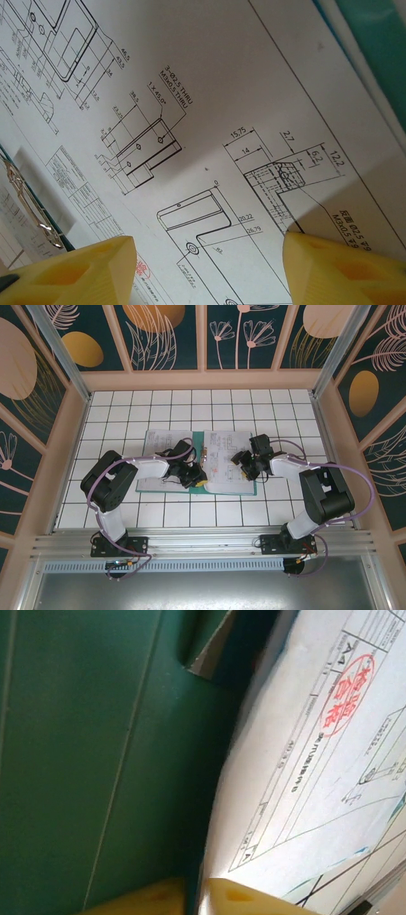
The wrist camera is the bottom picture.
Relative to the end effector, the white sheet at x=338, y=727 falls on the right.
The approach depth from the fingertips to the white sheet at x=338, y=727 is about 0.034 meters.
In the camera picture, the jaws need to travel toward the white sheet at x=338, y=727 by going up.
